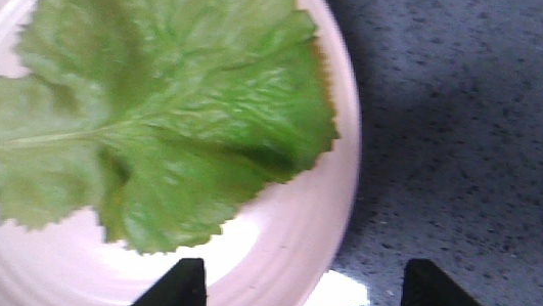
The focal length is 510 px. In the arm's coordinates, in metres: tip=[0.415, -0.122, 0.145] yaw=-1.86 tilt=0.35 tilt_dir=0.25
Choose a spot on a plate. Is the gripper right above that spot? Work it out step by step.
Plate: pixel (53, 282)
Spot straight below the gripper: (336, 241)
Gap right in the image ≈ -0.122 m
Gap up in the image ≈ -0.027 m
Image right, in the arm's axes = (cos(yaw), sin(yaw)) = (cos(-1.86), sin(-1.86)) = (-0.285, -0.958)
Image up, in the arm's axes = (-sin(yaw), cos(yaw)) = (0.958, -0.285)
Move = gap right × image right + gap up × image up = -0.122 × (-0.285, -0.958) + (-0.027) × (0.958, -0.285) = (0.009, 0.125) m
Target = tip + move = (0.415, -0.122) + (0.009, 0.125) = (0.424, 0.003) m
Distance to move = √(0.009² + 0.125²) = 0.125 m
Lined up (within 0.02 m)? 0.125 ≥ 0.02, so no
